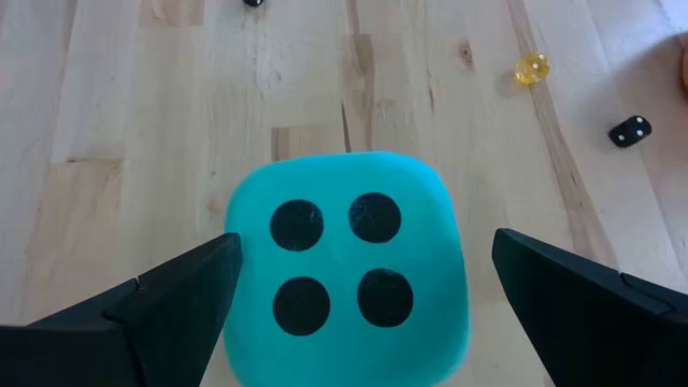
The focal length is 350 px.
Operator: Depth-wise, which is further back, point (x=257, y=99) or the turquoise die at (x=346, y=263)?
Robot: Probably point (x=257, y=99).
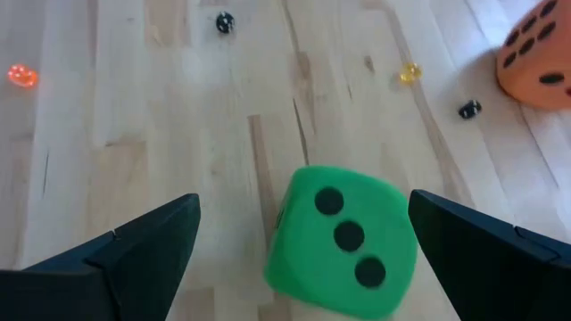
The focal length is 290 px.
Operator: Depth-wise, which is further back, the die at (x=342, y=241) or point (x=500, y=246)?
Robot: Probably the die at (x=342, y=241).
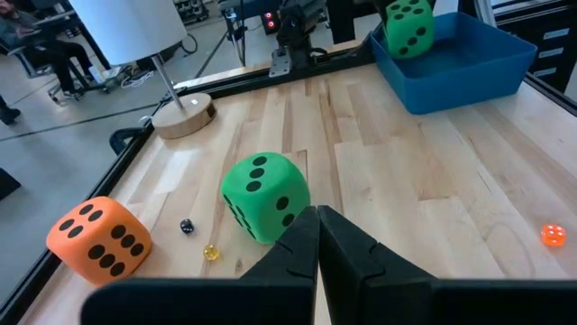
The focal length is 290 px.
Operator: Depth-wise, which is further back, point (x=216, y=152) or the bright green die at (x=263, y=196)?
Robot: Probably point (x=216, y=152).
